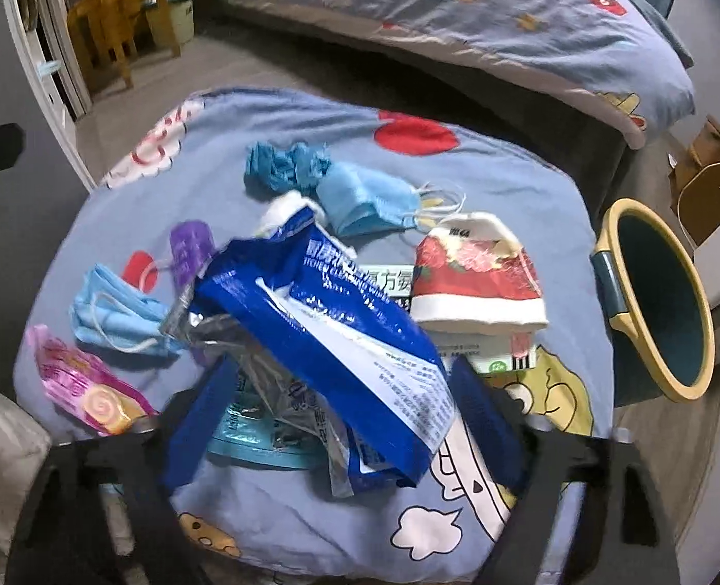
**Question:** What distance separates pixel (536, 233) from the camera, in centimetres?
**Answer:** 26.6

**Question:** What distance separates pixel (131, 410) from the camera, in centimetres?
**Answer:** 14.6

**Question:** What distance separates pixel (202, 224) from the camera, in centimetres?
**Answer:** 19.9

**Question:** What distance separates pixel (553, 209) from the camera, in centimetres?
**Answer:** 28.1

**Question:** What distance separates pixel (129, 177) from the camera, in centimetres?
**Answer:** 23.7

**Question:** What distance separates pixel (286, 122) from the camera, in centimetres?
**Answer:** 28.9

